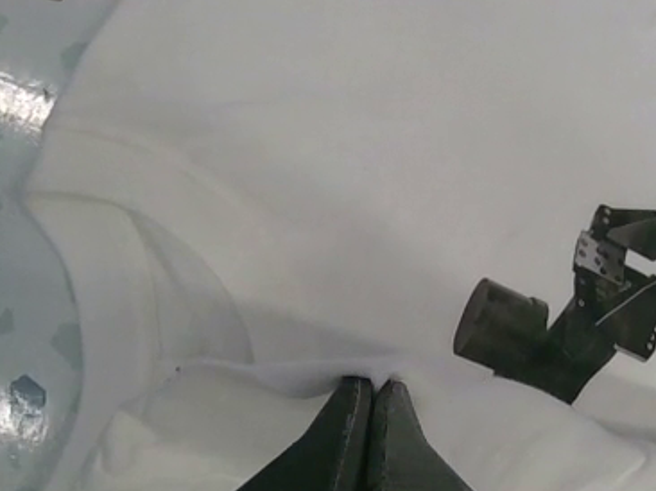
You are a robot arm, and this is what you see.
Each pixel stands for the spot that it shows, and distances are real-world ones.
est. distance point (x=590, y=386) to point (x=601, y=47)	0.159 m
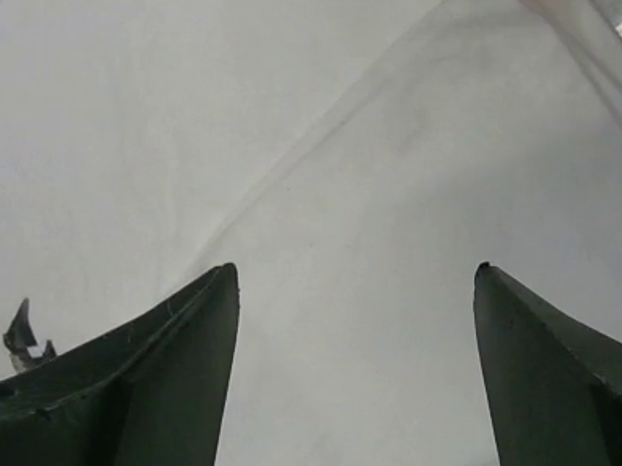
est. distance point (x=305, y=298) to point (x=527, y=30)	0.151 m
